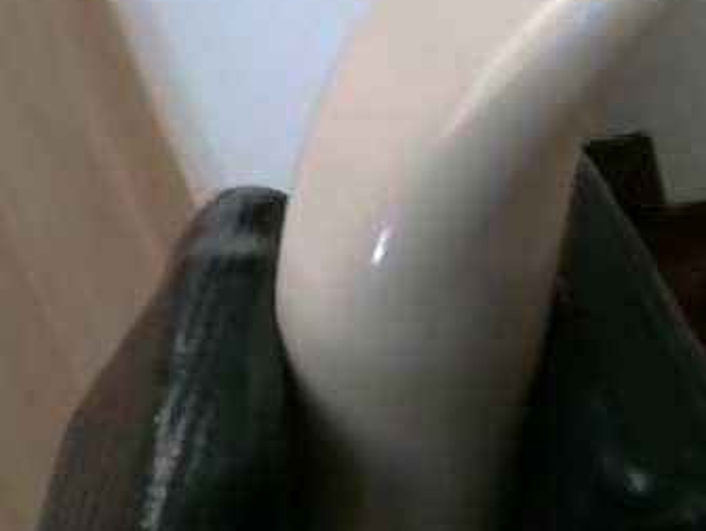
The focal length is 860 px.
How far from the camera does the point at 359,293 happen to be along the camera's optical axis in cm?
6.4

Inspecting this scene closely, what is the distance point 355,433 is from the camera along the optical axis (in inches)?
2.64

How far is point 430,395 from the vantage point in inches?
2.53

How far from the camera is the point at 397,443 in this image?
6.7 cm

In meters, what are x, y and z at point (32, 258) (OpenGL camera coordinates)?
(-0.351, 0.009, -0.916)

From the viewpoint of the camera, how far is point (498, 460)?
6.7cm

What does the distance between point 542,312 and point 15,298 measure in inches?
36.10

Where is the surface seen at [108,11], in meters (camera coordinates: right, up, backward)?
(-0.293, 0.306, -0.995)

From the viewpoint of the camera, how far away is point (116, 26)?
0.999 metres

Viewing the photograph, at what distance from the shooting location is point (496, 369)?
6.3 cm

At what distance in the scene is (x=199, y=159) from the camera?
1003mm

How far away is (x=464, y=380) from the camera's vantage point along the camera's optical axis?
2.49 inches

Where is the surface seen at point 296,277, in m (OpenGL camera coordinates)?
(-0.004, -0.001, -0.067)
